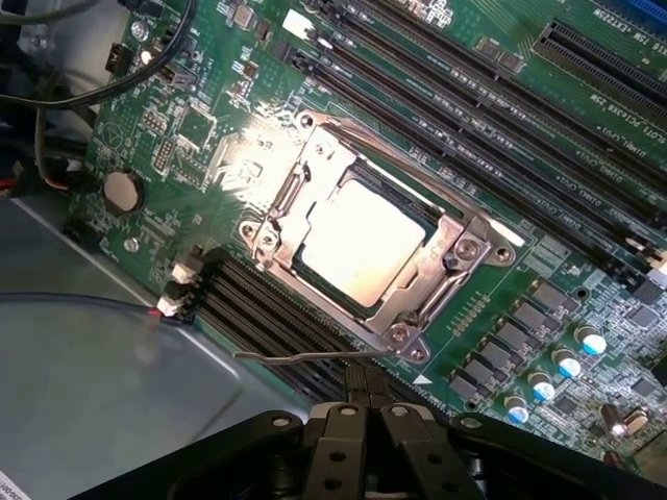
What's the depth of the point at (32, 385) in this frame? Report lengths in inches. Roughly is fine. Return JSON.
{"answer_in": 6}

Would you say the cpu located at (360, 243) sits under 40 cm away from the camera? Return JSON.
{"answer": true}

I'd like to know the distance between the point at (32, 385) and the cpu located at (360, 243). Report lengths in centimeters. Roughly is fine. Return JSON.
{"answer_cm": 13}

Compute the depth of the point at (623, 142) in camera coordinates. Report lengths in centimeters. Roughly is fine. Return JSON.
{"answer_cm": 14}

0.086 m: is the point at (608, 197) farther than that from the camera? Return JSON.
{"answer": true}

